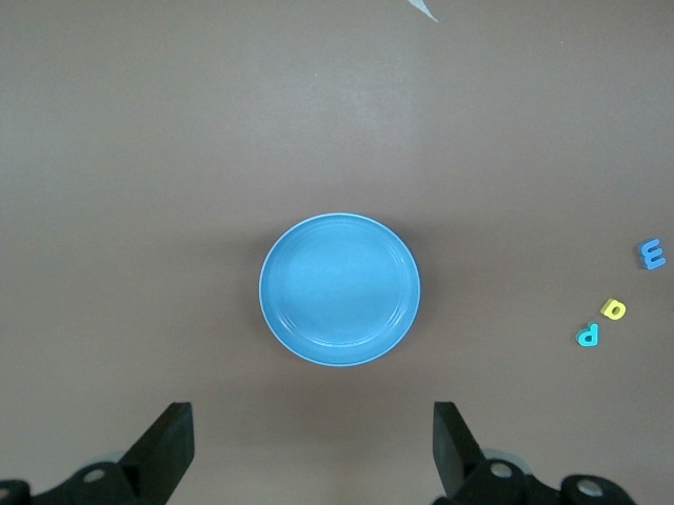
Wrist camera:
Width across the blue plate, please. Tell me briefly.
Answer: The blue plate is roughly 19.6cm across.
